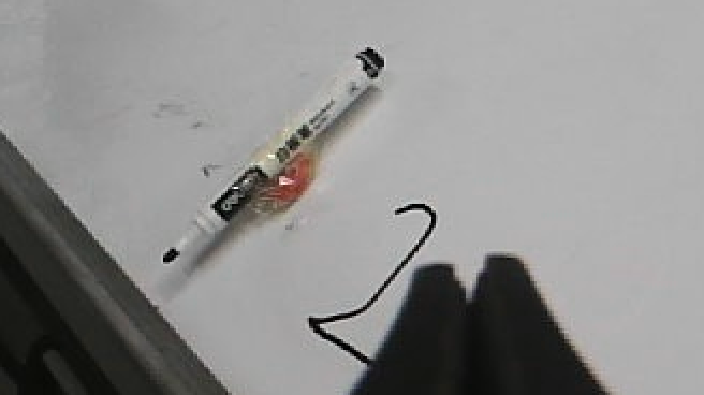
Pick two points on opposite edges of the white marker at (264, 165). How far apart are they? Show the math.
Real size ≈ 13.6 cm
Opposite edges: (166, 262), (378, 55)
Size in the image = √((378 − 166)² + (262 − 55)²) = 296 px
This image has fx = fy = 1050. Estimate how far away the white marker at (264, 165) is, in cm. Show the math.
Distance = focal length × real size / size in the image = 1050 × 13.6 / 296 = 48.2 cm
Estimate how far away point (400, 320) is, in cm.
9.6
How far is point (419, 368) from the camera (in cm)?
8.8
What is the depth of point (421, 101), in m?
0.512
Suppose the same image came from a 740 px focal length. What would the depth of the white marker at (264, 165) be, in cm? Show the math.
Distance = focal length × real size / size in the image = 740 × 13.6 / 296 = 34.0 cm
